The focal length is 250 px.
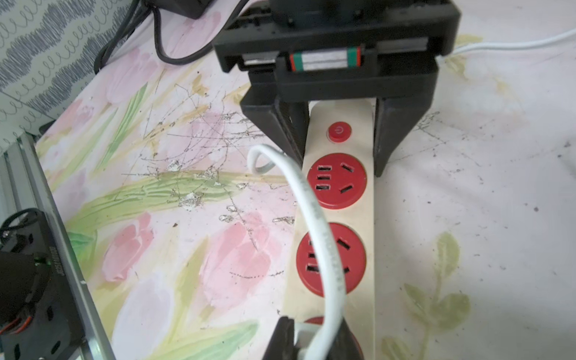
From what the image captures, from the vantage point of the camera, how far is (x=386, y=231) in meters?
0.165

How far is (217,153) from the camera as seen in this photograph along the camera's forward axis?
26.1 centimetres

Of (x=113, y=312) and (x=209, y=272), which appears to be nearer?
(x=209, y=272)

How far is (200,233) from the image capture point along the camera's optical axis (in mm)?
231

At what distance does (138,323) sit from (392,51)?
26.5 cm

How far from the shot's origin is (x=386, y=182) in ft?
0.583

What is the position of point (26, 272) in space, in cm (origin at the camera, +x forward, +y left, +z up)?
(26.3, 25.3, -8.5)

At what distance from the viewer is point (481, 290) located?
0.131 m

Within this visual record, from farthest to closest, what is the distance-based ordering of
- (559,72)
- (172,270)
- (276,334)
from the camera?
1. (172,270)
2. (559,72)
3. (276,334)

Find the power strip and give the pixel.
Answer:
[368,214]

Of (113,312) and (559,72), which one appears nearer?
(559,72)

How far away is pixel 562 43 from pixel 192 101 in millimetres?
343

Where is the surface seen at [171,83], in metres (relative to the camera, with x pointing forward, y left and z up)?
(0.346, 0.152, 0.119)

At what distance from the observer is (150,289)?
0.229 metres

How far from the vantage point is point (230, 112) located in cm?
27.7

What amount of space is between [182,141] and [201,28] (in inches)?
7.04

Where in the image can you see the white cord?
(325,245)

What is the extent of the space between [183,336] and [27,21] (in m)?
0.501

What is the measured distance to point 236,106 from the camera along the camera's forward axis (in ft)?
0.907
